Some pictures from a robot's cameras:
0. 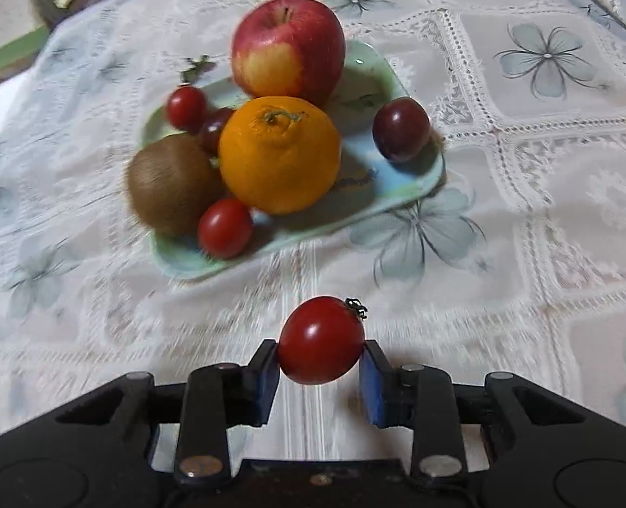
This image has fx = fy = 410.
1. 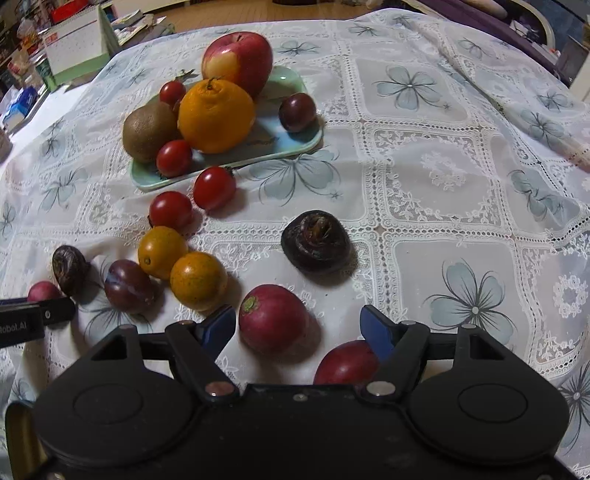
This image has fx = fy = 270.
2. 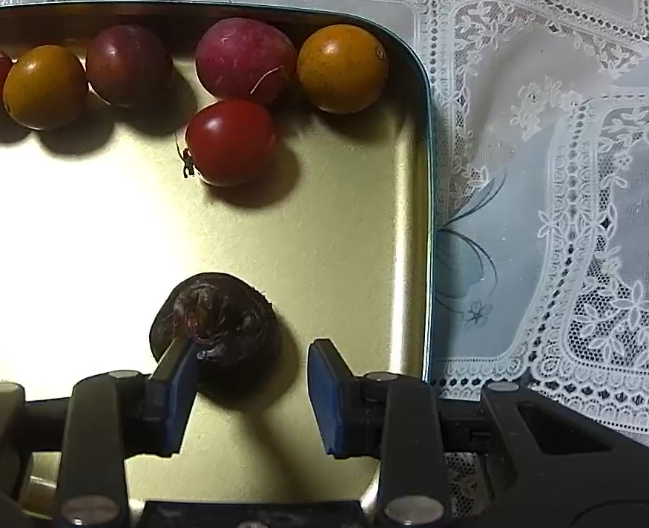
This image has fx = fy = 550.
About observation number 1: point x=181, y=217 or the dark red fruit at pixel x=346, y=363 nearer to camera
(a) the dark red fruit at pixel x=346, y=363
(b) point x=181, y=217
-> a
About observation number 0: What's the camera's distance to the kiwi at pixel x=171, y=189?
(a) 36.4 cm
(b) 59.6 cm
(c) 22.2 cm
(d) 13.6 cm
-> c
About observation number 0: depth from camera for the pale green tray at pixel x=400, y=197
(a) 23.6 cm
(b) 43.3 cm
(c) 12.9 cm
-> a
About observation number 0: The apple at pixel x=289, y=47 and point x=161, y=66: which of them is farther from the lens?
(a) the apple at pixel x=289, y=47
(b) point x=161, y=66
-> b
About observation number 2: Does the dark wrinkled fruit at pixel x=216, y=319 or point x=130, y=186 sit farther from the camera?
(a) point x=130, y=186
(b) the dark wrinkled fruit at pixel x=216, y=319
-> a
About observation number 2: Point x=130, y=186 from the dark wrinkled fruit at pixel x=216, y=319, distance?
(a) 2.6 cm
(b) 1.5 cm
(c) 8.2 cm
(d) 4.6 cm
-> c
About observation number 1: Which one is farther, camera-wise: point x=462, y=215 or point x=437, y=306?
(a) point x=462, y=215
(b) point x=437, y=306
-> a
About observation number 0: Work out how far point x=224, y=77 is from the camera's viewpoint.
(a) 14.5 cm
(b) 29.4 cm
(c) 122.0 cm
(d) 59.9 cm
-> b
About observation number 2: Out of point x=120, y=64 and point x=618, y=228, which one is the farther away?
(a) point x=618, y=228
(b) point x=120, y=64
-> b
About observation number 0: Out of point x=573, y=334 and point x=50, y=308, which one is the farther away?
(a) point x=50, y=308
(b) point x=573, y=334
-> a
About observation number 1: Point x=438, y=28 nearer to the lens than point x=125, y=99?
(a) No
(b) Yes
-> a
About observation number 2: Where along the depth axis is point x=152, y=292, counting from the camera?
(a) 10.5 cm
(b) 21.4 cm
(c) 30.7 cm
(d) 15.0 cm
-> b
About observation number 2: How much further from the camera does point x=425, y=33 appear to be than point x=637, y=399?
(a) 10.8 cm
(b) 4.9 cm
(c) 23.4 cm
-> a
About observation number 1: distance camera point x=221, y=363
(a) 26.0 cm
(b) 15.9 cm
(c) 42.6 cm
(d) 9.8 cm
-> b
